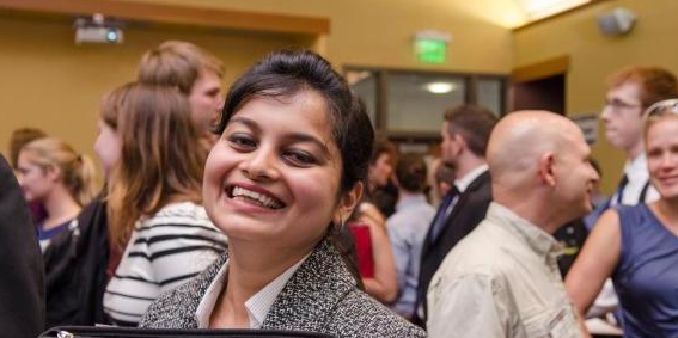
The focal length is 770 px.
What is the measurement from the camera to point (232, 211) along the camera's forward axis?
1.09 m

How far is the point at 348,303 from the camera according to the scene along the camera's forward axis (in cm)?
107

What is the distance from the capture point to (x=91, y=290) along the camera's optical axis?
2.06 metres

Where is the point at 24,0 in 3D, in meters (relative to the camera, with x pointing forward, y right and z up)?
(6.45, -2.64, 1.41)

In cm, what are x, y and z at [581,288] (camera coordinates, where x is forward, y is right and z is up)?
(215, 68, -34)

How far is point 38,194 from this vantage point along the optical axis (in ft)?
11.0

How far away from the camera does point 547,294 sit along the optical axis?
178 centimetres

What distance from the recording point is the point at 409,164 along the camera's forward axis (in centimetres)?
439

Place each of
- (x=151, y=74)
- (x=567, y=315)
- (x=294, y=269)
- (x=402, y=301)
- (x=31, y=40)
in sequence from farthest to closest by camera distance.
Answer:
(x=31, y=40) > (x=402, y=301) > (x=151, y=74) > (x=567, y=315) > (x=294, y=269)

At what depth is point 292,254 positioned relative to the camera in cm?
113

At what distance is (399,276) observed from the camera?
3.96 meters

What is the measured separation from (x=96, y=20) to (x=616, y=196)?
4.97m

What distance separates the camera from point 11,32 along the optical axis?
6.79 metres

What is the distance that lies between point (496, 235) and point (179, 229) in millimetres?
741

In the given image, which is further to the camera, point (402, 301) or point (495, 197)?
point (402, 301)

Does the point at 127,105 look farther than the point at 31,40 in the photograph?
No

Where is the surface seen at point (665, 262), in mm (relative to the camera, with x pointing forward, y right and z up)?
(2102, 897, -256)

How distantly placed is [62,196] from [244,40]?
4281 millimetres

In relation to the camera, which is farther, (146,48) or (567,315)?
(146,48)

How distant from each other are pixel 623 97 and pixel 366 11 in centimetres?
472

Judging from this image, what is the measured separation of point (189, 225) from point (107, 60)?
18.8 feet

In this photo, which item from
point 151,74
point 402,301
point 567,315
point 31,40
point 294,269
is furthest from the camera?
point 31,40

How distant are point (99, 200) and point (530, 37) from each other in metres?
6.28
